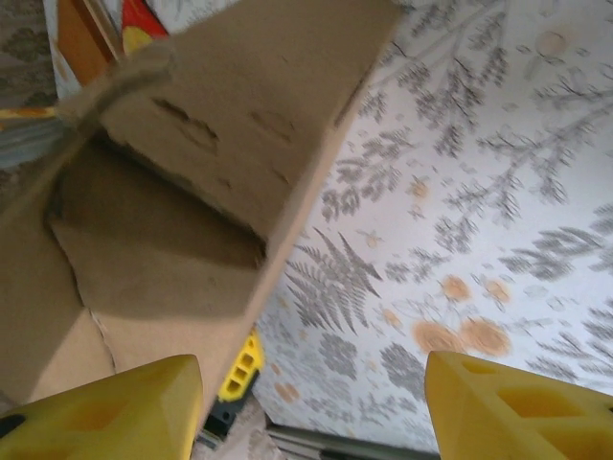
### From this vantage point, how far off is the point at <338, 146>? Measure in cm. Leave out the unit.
25.2

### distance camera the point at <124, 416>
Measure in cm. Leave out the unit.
6.4

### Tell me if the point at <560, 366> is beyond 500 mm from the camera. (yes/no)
no

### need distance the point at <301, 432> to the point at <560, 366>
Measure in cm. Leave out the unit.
48.2

